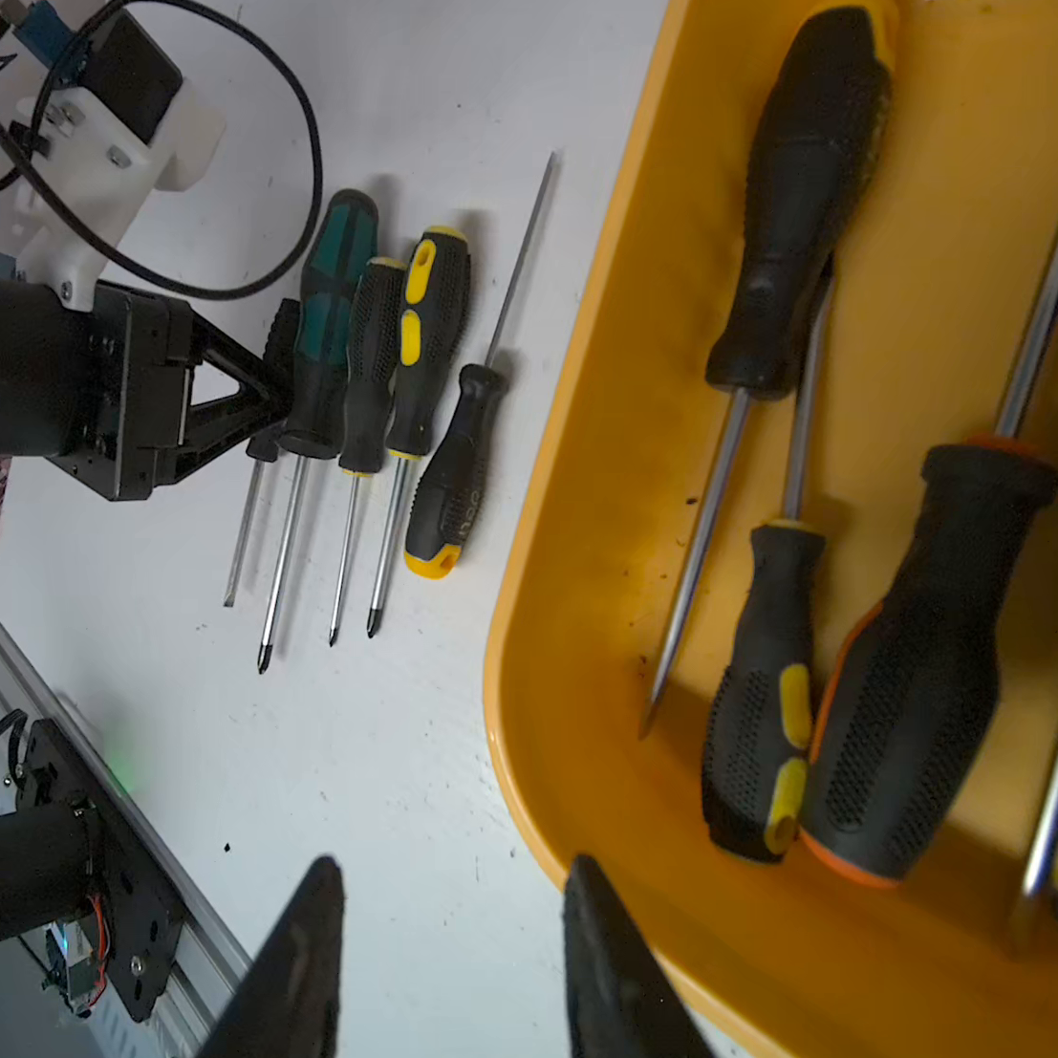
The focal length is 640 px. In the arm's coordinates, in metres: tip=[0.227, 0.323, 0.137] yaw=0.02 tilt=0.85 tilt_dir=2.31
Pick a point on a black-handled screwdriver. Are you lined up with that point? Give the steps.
Black-handled screwdriver: at (450, 492)
Going straight down, the gripper lands at: (688, 753)
Offset right in the image ≈ -0.073 m
Offset up in the image ≈ 0.077 m
Image right, in the arm's axes = (cos(yaw), sin(yaw)) = (cos(0.02), sin(0.02)) = (1.000, 0.020)
Image up, in the arm's axes = (-sin(yaw), cos(yaw)) = (-0.020, 1.000)
Move = offset right × image right + offset up × image up = -0.073 × (1.000, 0.020) + 0.077 × (-0.020, 1.000) = (-0.075, 0.076) m
Goal = tip + move = (0.227, 0.323) + (-0.075, 0.076) = (0.152, 0.399) m
Length of the move = √((-0.075)² + 0.076²) = 0.107 m
Lined up (within 0.02 m)? 0.107 ≥ 0.02, so no
